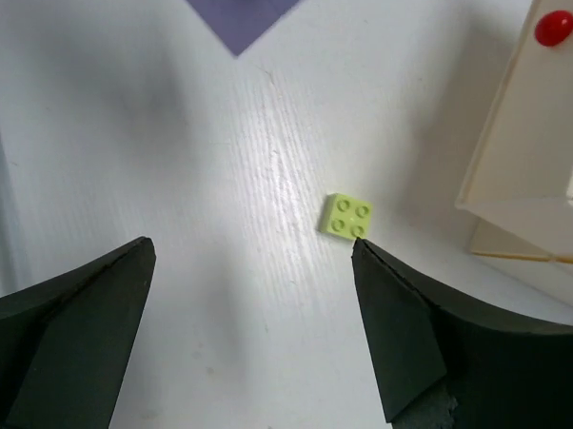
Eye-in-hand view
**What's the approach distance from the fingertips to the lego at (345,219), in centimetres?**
9.3 centimetres

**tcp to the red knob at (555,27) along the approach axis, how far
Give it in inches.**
5.1 inches

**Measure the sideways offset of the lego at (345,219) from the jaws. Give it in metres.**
0.065 metres to the right

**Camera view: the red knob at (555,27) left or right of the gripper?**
right

